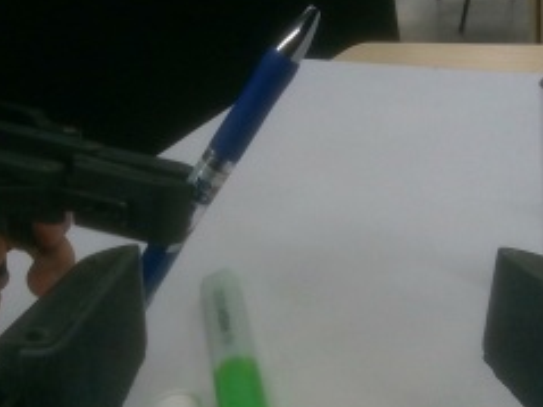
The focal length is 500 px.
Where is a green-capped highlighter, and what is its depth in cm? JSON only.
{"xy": [241, 401], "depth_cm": 24.0}
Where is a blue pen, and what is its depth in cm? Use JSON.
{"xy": [271, 76], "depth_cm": 15.5}
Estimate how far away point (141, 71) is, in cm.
108.5
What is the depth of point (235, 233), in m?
0.375
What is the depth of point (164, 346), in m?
0.305
